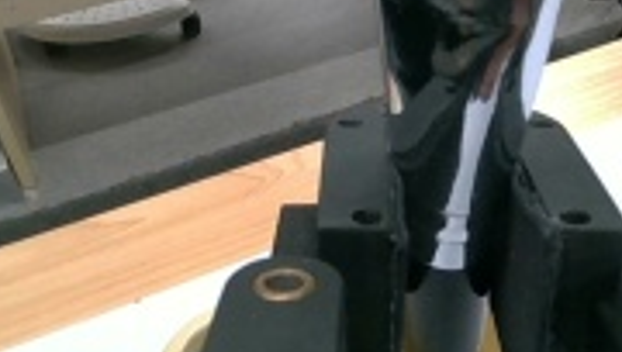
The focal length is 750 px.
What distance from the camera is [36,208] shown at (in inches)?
55.41

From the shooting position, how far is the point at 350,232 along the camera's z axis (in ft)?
0.257

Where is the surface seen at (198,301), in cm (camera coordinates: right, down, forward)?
(-4.9, 5.5, 33.9)

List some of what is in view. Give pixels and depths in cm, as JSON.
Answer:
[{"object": "brush", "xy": [478, 36], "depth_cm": 7.2}]

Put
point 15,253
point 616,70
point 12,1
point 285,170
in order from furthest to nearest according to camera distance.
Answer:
point 12,1 > point 616,70 > point 285,170 > point 15,253

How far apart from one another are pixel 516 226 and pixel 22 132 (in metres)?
1.522

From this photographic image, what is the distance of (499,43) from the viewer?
0.073 meters

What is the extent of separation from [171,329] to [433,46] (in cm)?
27.4

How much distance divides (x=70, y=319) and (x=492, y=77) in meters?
0.323

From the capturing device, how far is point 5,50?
1.616 meters

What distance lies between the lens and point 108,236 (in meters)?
0.408

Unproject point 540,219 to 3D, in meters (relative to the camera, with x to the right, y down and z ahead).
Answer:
(0.024, 0.005, 0.078)

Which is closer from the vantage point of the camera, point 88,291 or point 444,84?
point 444,84

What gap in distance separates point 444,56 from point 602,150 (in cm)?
34.3

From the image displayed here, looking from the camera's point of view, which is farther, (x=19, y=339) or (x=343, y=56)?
(x=343, y=56)

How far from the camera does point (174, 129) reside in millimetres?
1570

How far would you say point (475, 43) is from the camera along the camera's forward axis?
73 mm

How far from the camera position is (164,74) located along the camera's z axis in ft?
5.765
